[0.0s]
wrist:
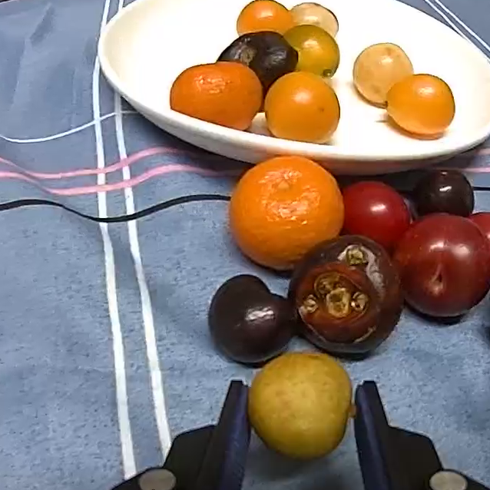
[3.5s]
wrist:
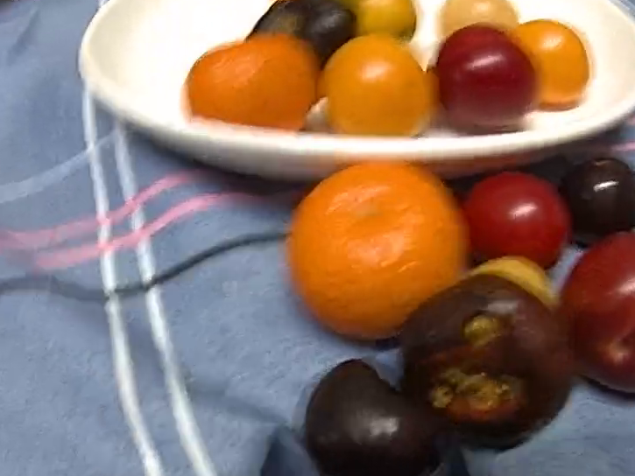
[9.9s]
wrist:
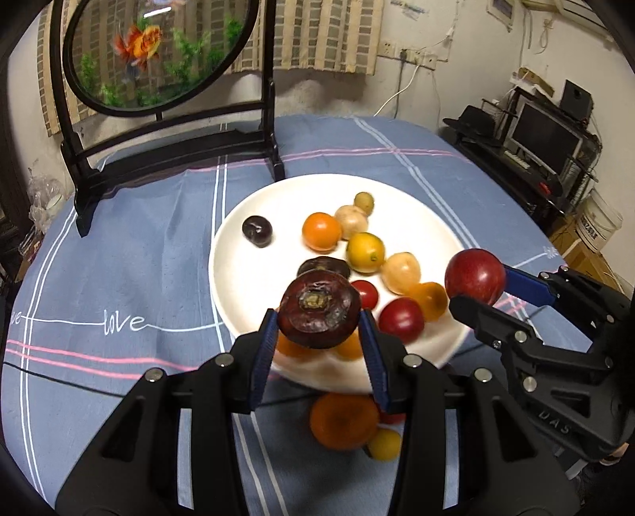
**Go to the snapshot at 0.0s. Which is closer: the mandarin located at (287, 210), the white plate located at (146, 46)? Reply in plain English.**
That would be the mandarin.

